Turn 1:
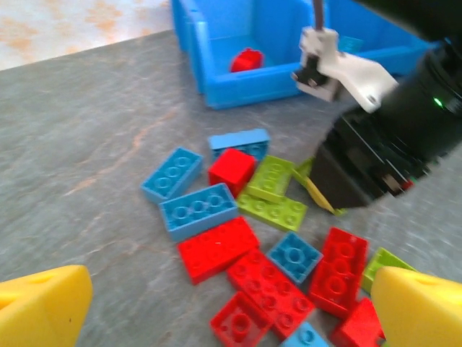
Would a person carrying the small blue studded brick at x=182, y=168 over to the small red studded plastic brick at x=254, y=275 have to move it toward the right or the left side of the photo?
right
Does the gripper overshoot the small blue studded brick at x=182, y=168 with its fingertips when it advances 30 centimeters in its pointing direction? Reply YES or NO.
YES
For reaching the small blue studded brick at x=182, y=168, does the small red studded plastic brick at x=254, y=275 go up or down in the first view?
up
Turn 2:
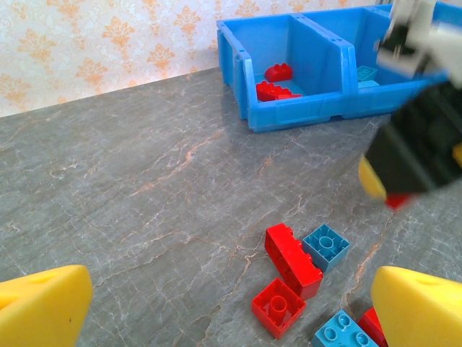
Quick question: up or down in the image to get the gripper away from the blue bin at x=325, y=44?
down
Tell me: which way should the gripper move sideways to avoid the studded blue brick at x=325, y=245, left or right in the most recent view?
left
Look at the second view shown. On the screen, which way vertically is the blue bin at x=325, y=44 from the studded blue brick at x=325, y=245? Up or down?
up
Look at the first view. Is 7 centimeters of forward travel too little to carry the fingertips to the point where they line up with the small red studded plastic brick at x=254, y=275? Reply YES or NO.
YES
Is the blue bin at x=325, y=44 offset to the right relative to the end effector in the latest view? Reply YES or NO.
YES
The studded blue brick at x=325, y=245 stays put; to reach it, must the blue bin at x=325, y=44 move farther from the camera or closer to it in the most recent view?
closer
